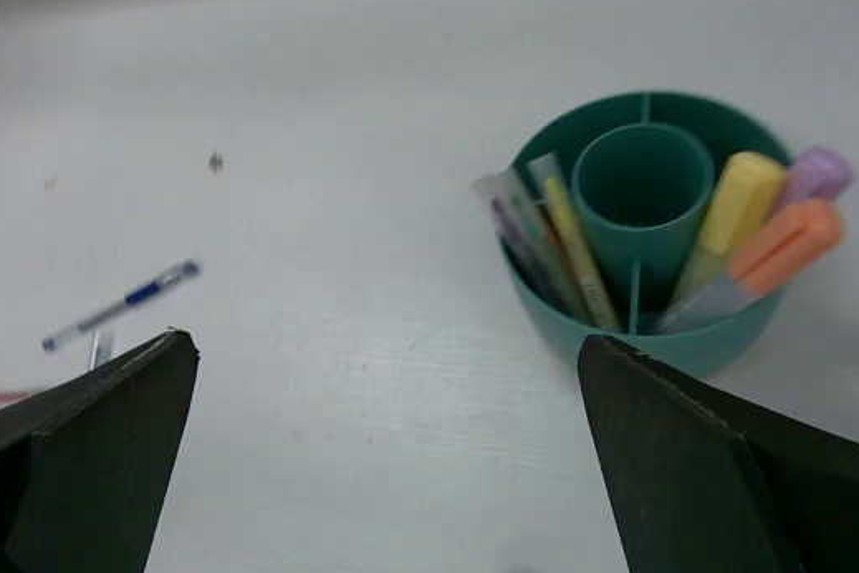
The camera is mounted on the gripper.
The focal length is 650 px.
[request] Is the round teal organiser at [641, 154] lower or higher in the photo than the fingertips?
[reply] higher
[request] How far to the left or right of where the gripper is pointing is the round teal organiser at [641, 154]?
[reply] right: 13.0 cm
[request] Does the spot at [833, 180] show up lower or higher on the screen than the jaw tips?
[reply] higher
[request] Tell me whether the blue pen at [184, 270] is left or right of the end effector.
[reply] left
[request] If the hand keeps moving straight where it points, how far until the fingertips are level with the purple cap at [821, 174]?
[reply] 11.8 cm
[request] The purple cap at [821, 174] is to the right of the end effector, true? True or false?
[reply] true
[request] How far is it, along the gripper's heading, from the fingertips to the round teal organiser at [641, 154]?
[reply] 17.4 cm
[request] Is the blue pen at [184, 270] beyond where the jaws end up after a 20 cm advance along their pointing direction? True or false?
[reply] true
